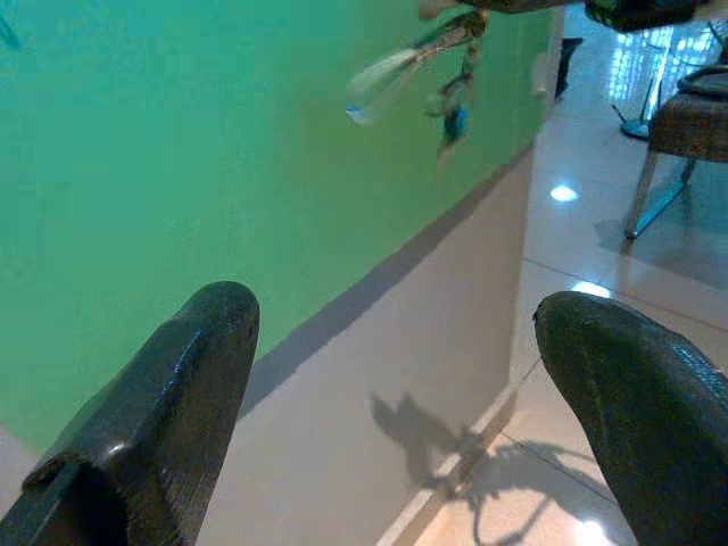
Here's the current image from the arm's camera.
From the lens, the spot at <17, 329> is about 24.0 cm away.
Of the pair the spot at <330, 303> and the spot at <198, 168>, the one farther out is the spot at <330, 303>.
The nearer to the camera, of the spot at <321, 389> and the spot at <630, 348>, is the spot at <630, 348>.
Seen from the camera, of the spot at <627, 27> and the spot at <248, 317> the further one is the spot at <627, 27>.
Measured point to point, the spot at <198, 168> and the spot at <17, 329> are 12.8 cm apart.
